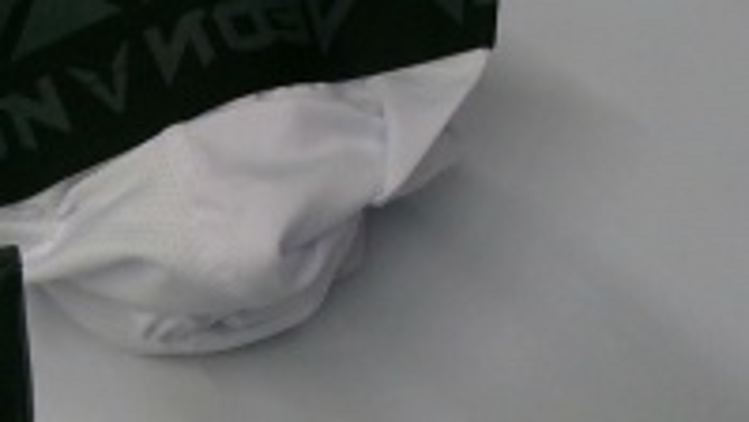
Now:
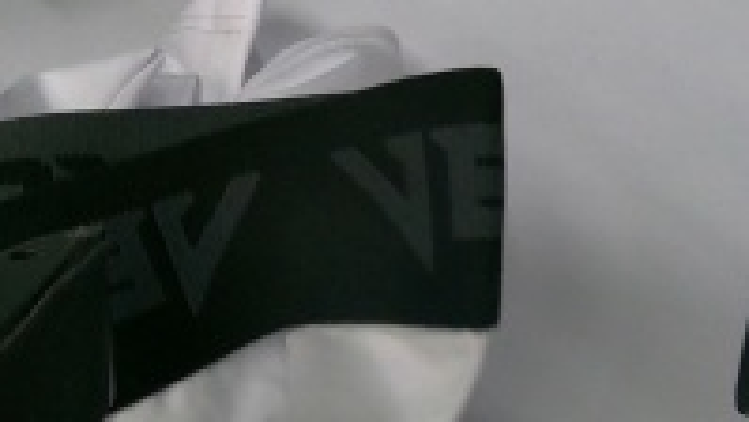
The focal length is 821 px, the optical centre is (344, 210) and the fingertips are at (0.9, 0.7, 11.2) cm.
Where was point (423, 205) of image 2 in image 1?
out of view
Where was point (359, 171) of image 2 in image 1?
out of view
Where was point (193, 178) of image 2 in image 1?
out of view
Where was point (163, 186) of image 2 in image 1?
out of view
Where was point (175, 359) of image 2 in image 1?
[315, 73]
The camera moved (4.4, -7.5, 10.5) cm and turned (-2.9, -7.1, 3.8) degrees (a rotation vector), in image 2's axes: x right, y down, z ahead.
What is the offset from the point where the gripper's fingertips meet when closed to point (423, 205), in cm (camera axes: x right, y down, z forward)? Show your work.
In image 1: out of view, so can't triangulate
Depth ≈ 11.9 cm
Right of the camera = (x − centre x) × depth / focal length = (423 − 344) × 11.9 / 821 = 1.1 cm
Down from the camera = (y − centre y) × depth / focal length = (205 − 210) × 11.9 / 821 = -0.1 cm
From the fingertips = (right, down, depth) − fingertips = (1.1, -0.1, 11.9) − (0.9, 0.7, 11.2) = (0.2, -0.8, 0.7) cm
Would closing now pinch that exact spot? maybe
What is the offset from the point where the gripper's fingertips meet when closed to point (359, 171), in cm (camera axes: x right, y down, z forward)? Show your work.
In image 1: out of view, so can't triangulate
Depth ≈ 12.3 cm
Right of the camera = (x − centre x) × depth / focal length = (359 − 344) × 12.3 / 821 = 0.2 cm
Down from the camera = (y − centre y) × depth / focal length = (171 − 210) × 12.3 / 821 = -0.6 cm
From the fingertips = (right, down, depth) − fingertips = (0.2, -0.6, 12.3) − (0.9, 0.7, 11.2) = (-0.7, -1.3, 1.1) cm
Would closing now pinch that exact spot? maybe
